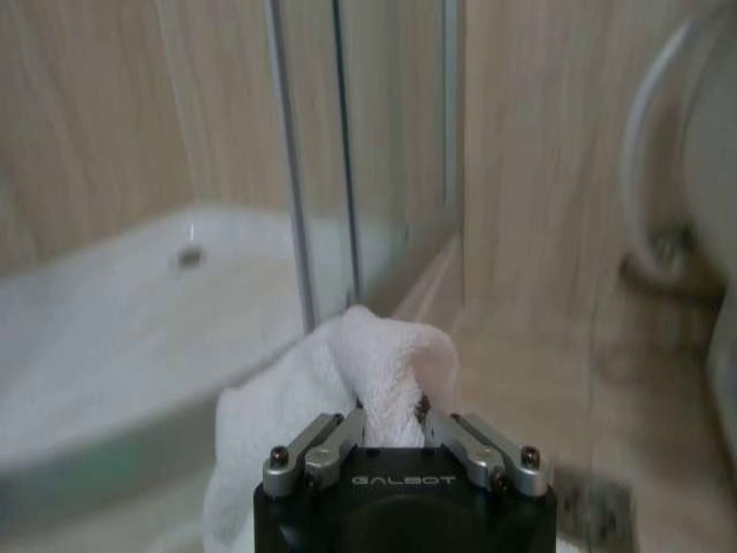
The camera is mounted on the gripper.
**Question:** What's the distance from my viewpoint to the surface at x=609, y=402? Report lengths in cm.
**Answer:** I'd say 69 centimetres.

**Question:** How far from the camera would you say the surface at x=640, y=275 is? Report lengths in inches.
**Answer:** The surface at x=640, y=275 sits about 28 inches away.

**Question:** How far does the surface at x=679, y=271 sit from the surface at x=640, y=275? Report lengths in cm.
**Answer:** roughly 10 centimetres

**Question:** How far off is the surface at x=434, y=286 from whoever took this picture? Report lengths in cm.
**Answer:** Depth: 76 centimetres.

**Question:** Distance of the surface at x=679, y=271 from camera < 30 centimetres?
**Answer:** no

